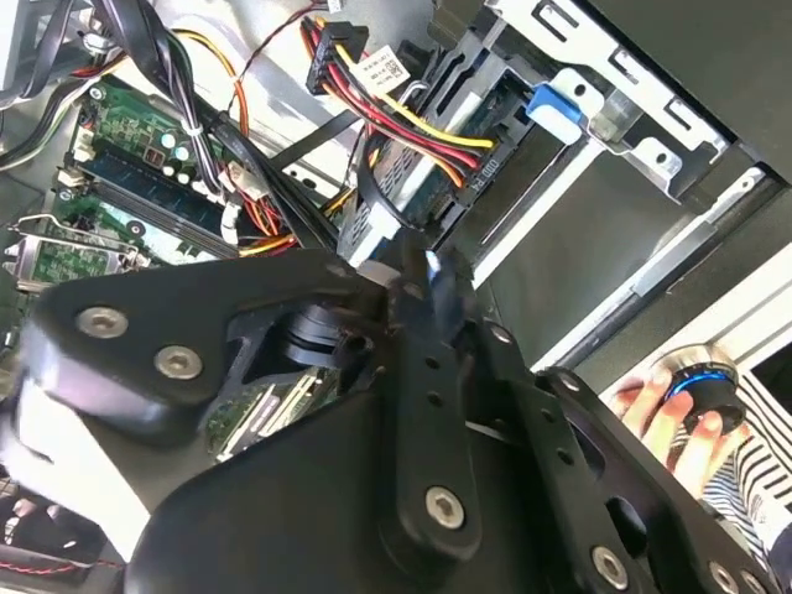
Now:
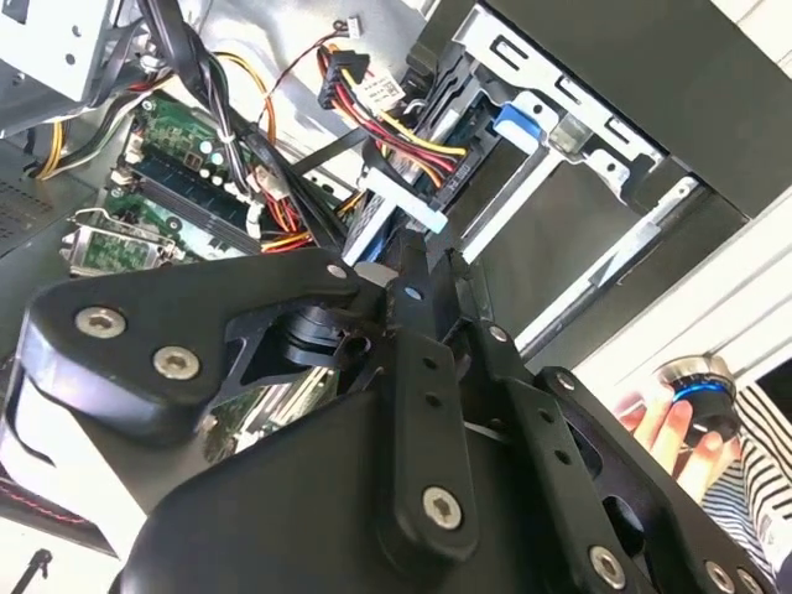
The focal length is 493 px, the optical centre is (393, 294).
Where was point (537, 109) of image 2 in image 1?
[579, 90]
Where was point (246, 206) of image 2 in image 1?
[219, 207]
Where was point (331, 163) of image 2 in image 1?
[312, 156]
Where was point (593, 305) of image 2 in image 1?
[636, 316]
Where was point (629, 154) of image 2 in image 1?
[689, 142]
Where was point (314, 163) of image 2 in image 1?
[295, 157]
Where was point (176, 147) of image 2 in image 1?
[133, 142]
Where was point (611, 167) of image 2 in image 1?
[661, 158]
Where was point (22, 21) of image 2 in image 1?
out of view
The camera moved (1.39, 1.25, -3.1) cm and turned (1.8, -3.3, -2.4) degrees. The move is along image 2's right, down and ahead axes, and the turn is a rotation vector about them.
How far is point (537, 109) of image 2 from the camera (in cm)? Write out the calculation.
In image 1: (579, 90)
Lens distortion: small
Without the rotation = (579, 90) rotated by (-1.8, 3.3, 2.4) degrees = (618, 112)
Parallax in x = 618 - 537 = 81 px
Pixels from centre = 618 - 393 = 225 px
Depth = (focal length * move right - pixels from centre * move ahead) / parallax = (493 * 1.39 - 225 * (-3.1)) / 81 = (685.27 - (-697.5)) / 81 = 1382.77 / 81 = 17.1 cm
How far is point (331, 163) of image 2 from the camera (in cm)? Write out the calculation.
In image 1: (312, 156)
Lens distortion: small
Without the rotation = (312, 156) rotated by (-1.8, 3.3, 2.4) degrees = (347, 171)
Parallax in x = 347 - 331 = 16 px
Pixels from centre = 347 - 393 = -46 px
Depth = (focal length * move right - pixels from centre * move ahead) / parallax = (493 * 1.39 - (-46) * (-3.1)) / 16 = (685.27 - 142.6) / 16 = 542.67 / 16 = 33.9 cm
